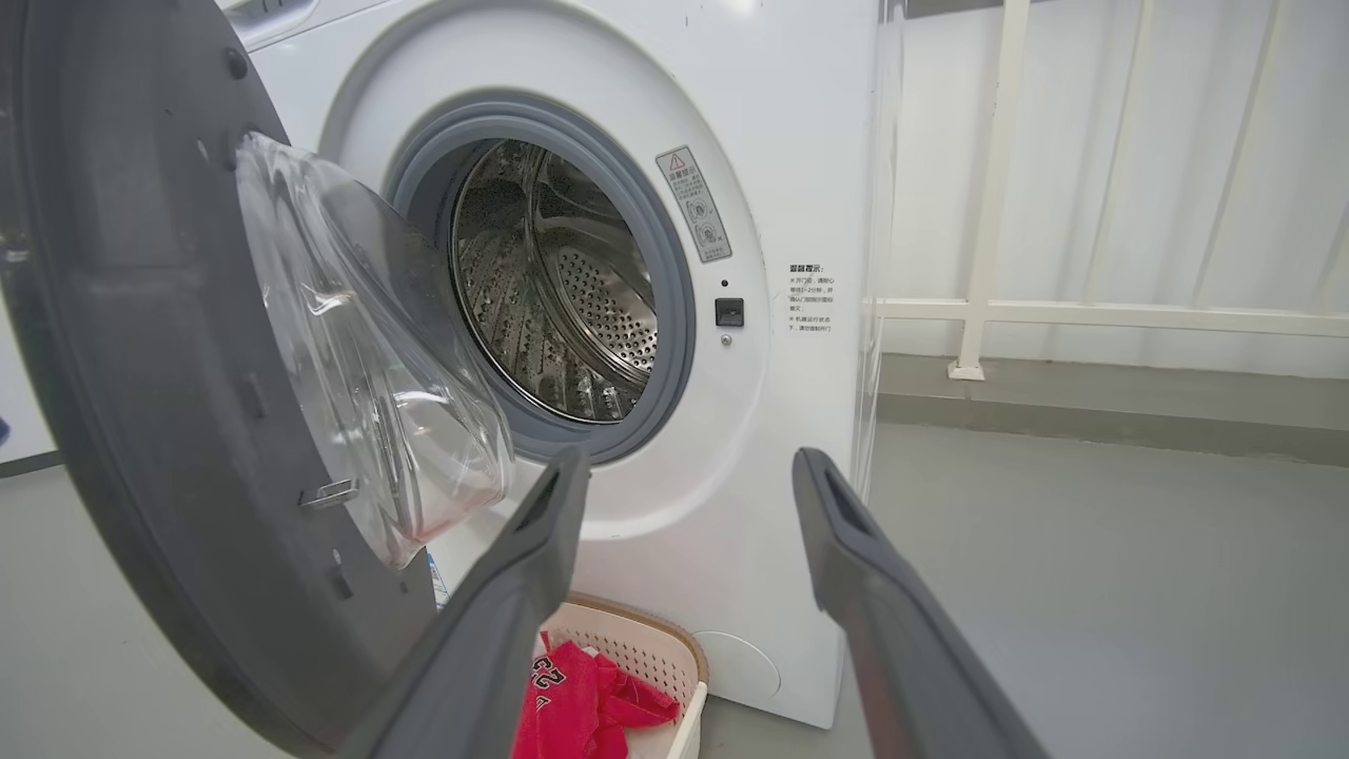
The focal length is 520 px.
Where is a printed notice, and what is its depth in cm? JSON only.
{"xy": [807, 277], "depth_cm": 35.0}
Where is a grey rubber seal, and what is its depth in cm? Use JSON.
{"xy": [489, 117], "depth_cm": 40.7}
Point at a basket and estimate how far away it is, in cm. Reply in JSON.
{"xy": [648, 646], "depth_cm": 56.9}
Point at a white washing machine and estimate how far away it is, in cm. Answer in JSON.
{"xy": [648, 130], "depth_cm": 36.6}
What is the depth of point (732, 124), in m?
0.328
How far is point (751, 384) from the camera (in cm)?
42.0
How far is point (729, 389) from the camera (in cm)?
43.1
